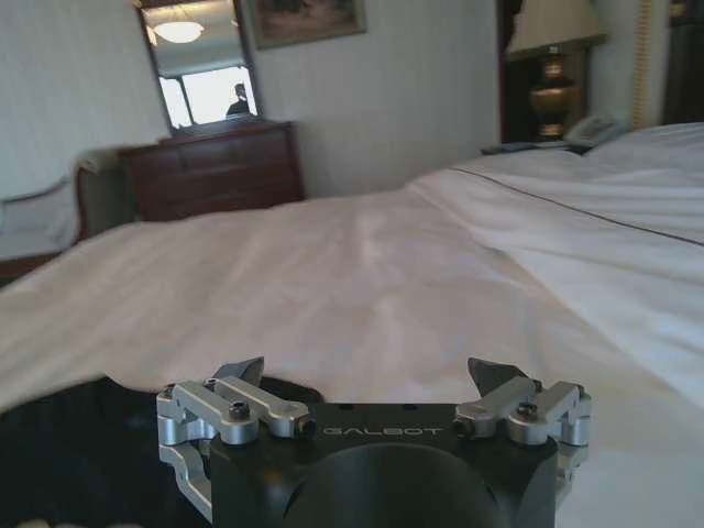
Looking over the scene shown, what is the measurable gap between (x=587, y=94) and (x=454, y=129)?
1232 millimetres

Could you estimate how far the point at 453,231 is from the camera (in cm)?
88.5

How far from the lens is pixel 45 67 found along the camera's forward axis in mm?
2996

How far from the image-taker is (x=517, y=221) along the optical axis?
0.75m

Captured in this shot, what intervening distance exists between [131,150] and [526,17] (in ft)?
7.86

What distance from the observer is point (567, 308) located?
1.921ft

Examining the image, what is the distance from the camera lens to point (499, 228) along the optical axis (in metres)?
0.80

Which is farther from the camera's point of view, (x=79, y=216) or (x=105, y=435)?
(x=79, y=216)

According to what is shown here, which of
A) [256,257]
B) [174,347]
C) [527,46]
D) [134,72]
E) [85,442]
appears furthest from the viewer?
[134,72]

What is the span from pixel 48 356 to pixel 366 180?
115.72 inches

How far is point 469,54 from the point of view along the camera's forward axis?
3.13 meters

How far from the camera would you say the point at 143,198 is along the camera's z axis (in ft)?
9.48

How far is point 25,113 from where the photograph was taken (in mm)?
3086

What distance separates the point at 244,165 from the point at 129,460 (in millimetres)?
2630

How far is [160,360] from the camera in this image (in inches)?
22.92

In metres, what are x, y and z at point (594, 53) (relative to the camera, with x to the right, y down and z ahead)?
(1.189, -1.026, 2.039)

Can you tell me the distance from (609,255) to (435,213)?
1.718 ft

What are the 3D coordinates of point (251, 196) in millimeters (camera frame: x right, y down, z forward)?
(-639, -482, 2912)

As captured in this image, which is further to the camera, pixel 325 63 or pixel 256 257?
pixel 325 63

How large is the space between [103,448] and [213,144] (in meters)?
2.64

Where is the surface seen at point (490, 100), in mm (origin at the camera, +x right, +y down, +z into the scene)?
(1091, -1266, 3246)

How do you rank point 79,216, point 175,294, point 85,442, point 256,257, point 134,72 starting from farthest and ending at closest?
1. point 134,72
2. point 79,216
3. point 256,257
4. point 175,294
5. point 85,442

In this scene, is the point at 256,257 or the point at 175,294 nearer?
the point at 175,294
